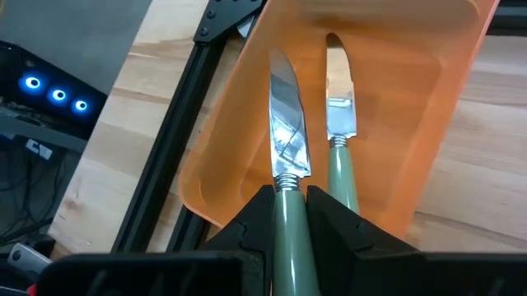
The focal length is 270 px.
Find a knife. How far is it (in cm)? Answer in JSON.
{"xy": [295, 282], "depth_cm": 7.7}
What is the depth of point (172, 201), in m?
0.241
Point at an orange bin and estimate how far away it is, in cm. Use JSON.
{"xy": [412, 39], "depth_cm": 20.0}
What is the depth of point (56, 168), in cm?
125.9
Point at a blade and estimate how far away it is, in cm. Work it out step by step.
Pixel: (290, 150)
Edge pixels: (269, 115), (303, 112)
Apparent span = √((303 - 269)² + (115 - 112)²) = 34 px
Actual span ≈ 1.4 cm
Distance from the camera = focal length × actual span / apparent span = 270 × 1.4 / 34 = 11.1 cm
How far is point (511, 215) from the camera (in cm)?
15.8
